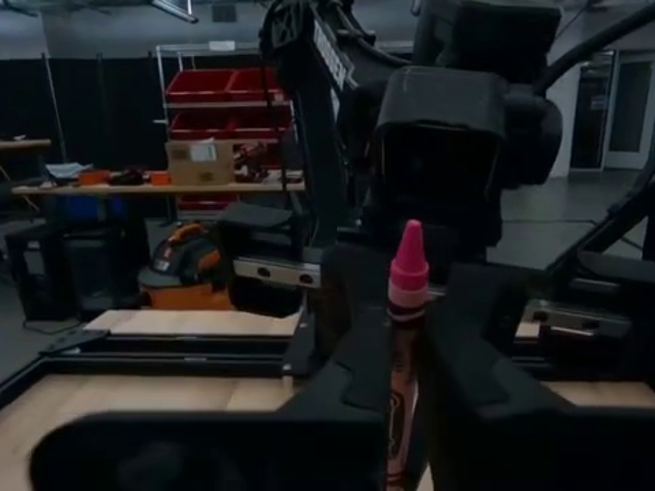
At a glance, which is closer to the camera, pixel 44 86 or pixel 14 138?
pixel 14 138

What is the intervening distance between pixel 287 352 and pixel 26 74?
4.960 metres

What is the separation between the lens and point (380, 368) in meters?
0.070

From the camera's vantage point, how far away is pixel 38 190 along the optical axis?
2.702 metres

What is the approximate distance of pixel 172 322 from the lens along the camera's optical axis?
2.207 ft

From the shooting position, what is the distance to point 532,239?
353.9cm

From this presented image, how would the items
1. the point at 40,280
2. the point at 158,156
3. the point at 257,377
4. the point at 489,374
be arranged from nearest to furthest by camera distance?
the point at 489,374, the point at 257,377, the point at 40,280, the point at 158,156

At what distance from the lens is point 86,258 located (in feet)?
8.551

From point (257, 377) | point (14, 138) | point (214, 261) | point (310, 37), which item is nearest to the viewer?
point (310, 37)

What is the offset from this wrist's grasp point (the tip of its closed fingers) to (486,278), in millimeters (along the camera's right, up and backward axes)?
(41, 7, -54)

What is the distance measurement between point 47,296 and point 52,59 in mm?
2722

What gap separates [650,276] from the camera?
159 mm

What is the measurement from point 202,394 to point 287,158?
264.5 cm

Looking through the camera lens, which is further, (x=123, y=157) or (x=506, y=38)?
(x=123, y=157)

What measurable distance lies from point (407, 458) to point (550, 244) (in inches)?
144.89

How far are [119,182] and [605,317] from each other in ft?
9.520

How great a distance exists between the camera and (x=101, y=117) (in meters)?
4.304

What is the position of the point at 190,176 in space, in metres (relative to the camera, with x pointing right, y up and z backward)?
(-0.765, 0.387, -2.551)

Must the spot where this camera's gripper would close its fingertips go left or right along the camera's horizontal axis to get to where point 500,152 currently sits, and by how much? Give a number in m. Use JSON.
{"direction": "right", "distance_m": 0.046}

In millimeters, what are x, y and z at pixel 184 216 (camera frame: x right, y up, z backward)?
(-1177, 243, -3775)

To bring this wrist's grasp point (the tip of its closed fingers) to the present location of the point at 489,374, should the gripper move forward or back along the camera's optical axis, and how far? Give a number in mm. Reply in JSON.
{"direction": "back", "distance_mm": 41}

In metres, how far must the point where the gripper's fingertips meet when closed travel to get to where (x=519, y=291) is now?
0.074

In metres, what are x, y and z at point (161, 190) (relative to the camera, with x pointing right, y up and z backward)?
(-0.921, 0.309, -2.546)

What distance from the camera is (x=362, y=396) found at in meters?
0.061

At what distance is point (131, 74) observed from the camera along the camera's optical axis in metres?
4.285

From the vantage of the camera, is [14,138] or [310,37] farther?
[14,138]

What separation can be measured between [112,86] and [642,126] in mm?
5582
